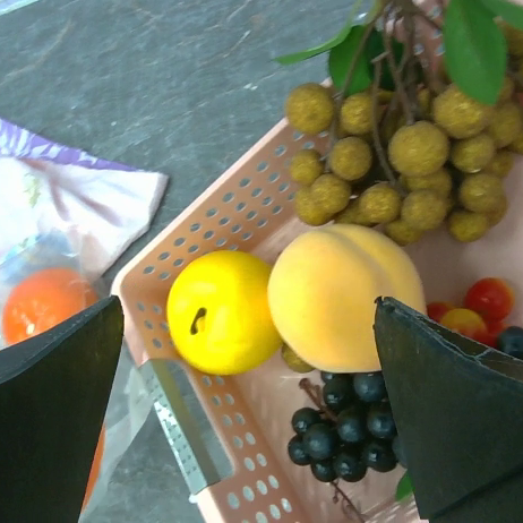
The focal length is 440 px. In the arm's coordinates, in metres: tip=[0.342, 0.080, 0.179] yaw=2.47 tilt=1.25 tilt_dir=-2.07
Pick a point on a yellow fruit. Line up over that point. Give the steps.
Yellow fruit: at (223, 331)
Spot straight below the gripper: (319, 331)
Error right in the image ≈ -0.063 m
Error up in the image ≈ 0.006 m
Image right, in the arm's axes = (cos(yaw), sin(yaw)) = (cos(2.47), sin(2.47)) = (-0.783, 0.622)
Image up, in the arm's axes = (-sin(yaw), cos(yaw)) = (-0.622, -0.783)
Move = error right × image right + error up × image up = -0.063 × (-0.783, 0.622) + 0.006 × (-0.622, -0.783) = (0.046, -0.044) m
Goal = tip + move = (0.342, 0.080) + (0.046, -0.044) = (0.388, 0.036) m
Distance to move = √(0.046² + (-0.044)²) = 0.064 m
Lined up before the move (within 0.02 m)? 0.064 ≥ 0.02, so no
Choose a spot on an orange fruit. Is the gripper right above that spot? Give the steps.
Orange fruit: at (52, 296)
Spot straight below the gripper: (319, 331)
Error right in the image ≈ -0.243 m
Error up in the image ≈ 0.051 m
Image right, in the arm's axes = (cos(yaw), sin(yaw)) = (cos(2.47), sin(2.47)) = (-0.783, 0.622)
Image up, in the arm's axes = (-sin(yaw), cos(yaw)) = (-0.622, -0.783)
Move = error right × image right + error up × image up = -0.243 × (-0.783, 0.622) + 0.051 × (-0.622, -0.783) = (0.159, -0.191) m
Goal = tip + move = (0.342, 0.080) + (0.159, -0.191) = (0.501, -0.111) m
Distance to move = √(0.159² + (-0.191)²) = 0.249 m
Lined up (within 0.02 m)? 0.249 ≥ 0.02, so no
